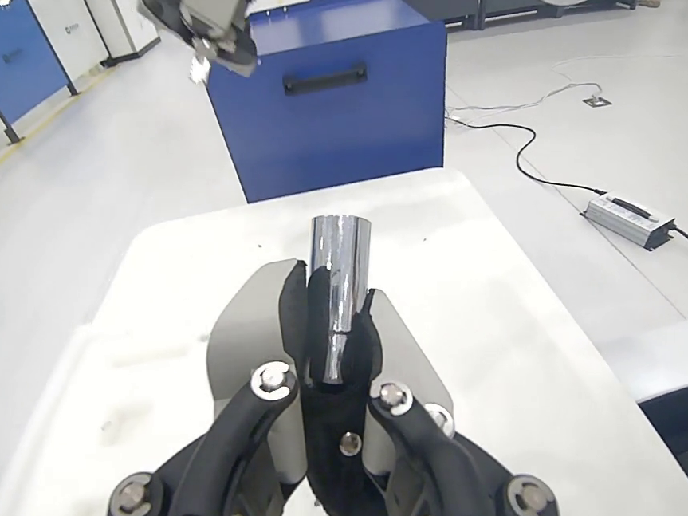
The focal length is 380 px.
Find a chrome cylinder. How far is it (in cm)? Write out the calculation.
Location: (339, 248)
Opposite edges: (332, 384), (341, 215)
Size in pixels = √((341 - 332)² + (384 - 215)²) = 169 px
True size ≈ 5.2 cm
Distance from the camera = focal length × true size / size in pixels = 380 × 5.2 / 169 = 11.7 cm
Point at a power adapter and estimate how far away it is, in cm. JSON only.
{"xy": [647, 227], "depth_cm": 125.5}
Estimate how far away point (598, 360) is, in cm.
36.4
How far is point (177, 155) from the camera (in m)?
2.492
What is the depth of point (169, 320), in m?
0.468
